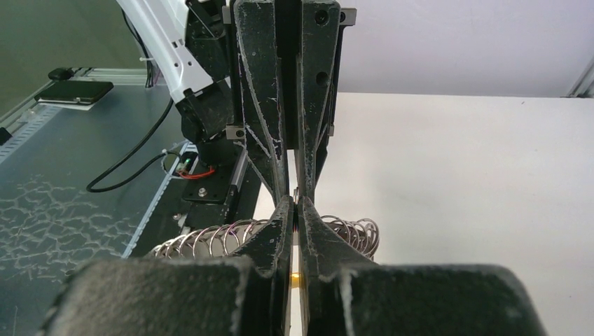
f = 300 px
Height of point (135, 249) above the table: 0.0 cm
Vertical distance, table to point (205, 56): 24.0 cm
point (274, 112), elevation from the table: 27.9 cm
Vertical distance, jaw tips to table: 25.7 cm
